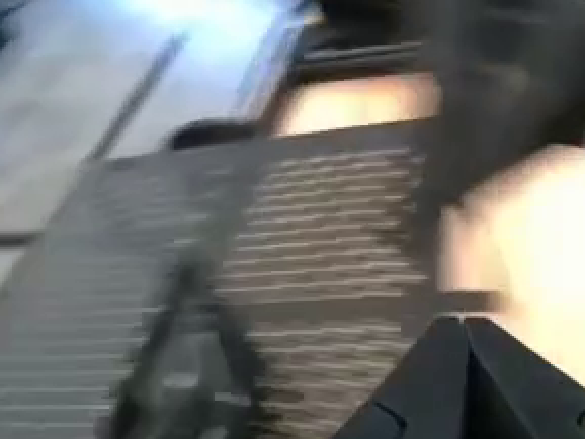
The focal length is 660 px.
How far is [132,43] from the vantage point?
3030 mm

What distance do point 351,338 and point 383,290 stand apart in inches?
0.97

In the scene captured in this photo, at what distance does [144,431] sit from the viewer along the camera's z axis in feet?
0.803

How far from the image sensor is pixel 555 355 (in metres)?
0.373

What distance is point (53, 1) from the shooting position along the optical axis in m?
3.742

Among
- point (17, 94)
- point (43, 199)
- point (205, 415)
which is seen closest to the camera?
point (205, 415)

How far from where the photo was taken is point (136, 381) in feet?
0.886

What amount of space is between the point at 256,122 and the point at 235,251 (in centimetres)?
33.3

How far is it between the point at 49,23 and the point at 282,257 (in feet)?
11.758

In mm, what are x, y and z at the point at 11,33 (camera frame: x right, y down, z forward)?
(-1391, -936, 3601)

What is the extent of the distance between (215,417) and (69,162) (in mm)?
2392

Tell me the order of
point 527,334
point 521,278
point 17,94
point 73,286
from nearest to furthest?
point 73,286 < point 527,334 < point 521,278 < point 17,94

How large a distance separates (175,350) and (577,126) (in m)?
0.167

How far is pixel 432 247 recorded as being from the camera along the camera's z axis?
26.7 centimetres

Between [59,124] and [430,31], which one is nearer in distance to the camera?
[430,31]

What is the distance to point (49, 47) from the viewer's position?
332.0 cm

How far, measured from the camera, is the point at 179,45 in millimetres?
2849

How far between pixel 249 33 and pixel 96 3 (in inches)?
46.95

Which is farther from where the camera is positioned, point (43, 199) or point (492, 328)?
point (43, 199)

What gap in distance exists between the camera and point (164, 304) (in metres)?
0.303

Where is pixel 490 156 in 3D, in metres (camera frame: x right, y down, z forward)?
(0.052, -0.016, 0.166)

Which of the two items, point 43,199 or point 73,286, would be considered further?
point 43,199

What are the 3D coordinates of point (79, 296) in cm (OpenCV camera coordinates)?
(-9.8, 3.7, 32.9)
